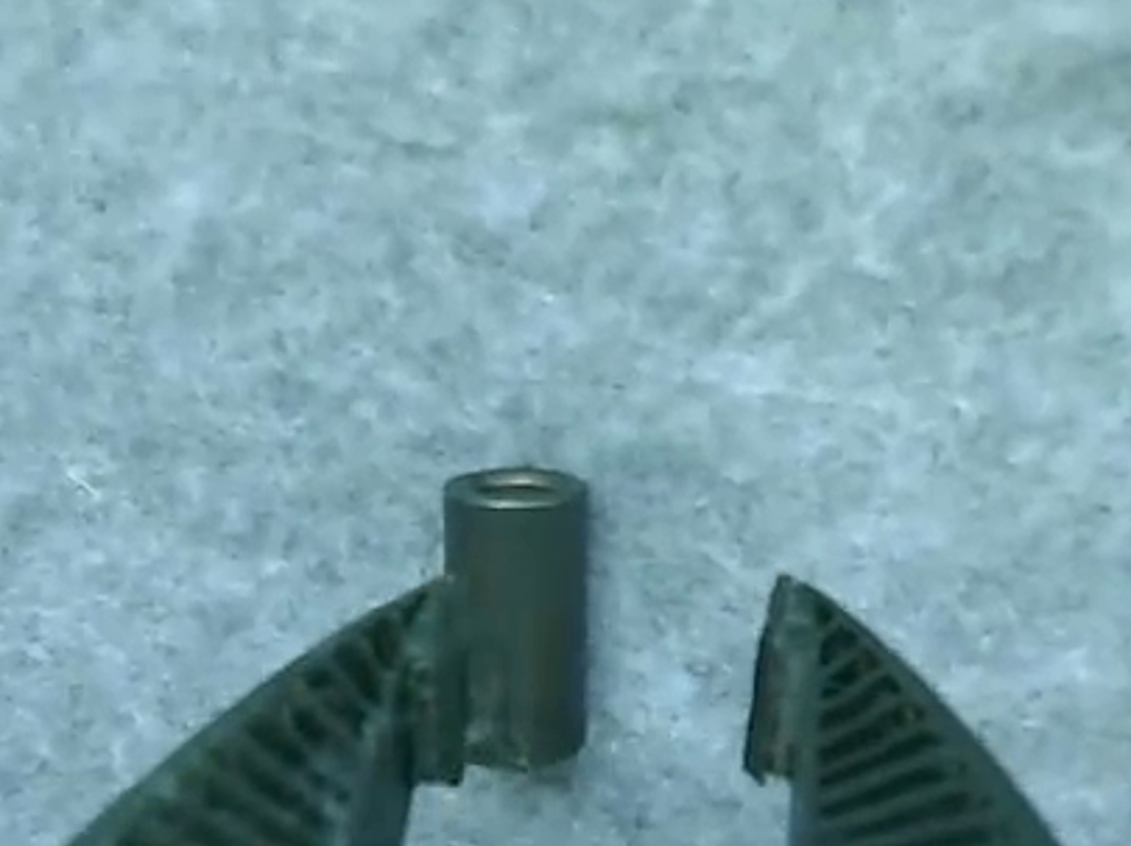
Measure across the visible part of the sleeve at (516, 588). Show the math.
Real size ≈ 3.6 cm
Endpoints: (516, 467), (516, 769)
Apparent size = 769 − 467 = 302 px
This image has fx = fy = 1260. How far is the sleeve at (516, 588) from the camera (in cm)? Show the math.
Depth = focal length × real size / apparent size = 1260 × 3.6 / 302 = 15.0 cm
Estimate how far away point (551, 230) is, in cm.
15.4
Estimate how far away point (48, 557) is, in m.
0.18
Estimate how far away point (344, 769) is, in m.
0.10
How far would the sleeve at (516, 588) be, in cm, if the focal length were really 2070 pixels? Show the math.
Depth = focal length × real size / apparent size = 2070 × 3.6 / 302 = 24.7 cm
